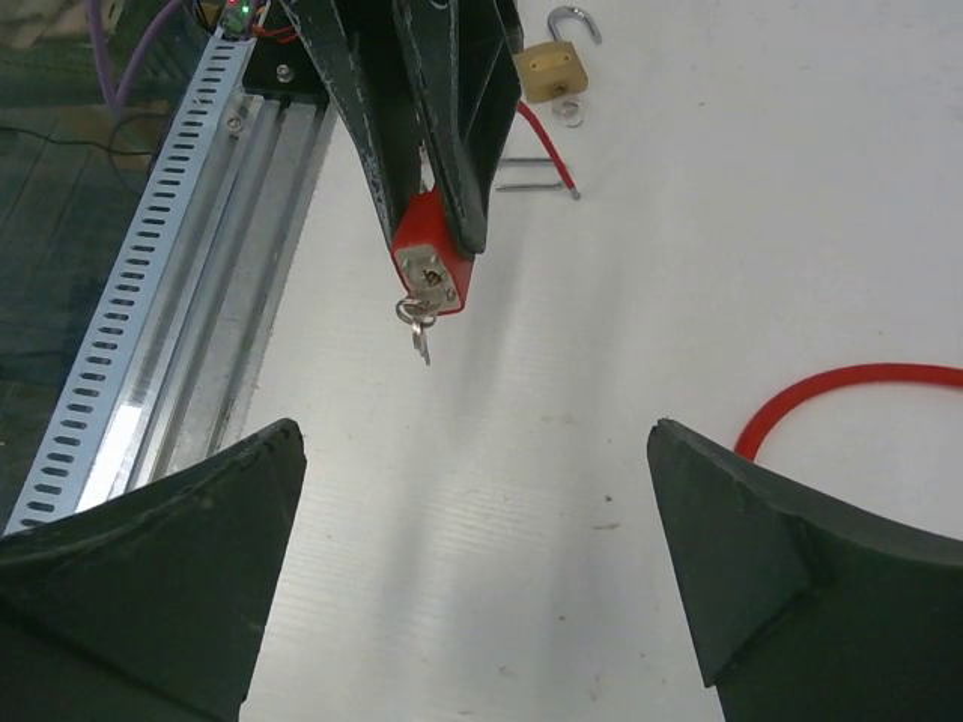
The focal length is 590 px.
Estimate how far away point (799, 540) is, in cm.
8.1
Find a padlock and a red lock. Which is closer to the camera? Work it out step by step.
Padlock: pixel (552, 74), depth ≈ 43.1 cm
Red lock: pixel (432, 269), depth ≈ 19.4 cm
Depths: 19.4 < 43.1
Closer: red lock
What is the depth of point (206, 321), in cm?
39.8
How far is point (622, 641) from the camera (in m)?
0.32
